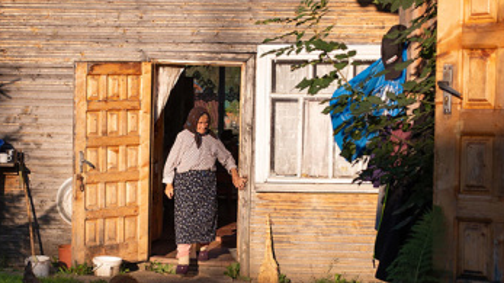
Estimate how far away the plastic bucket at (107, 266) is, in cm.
1018.0
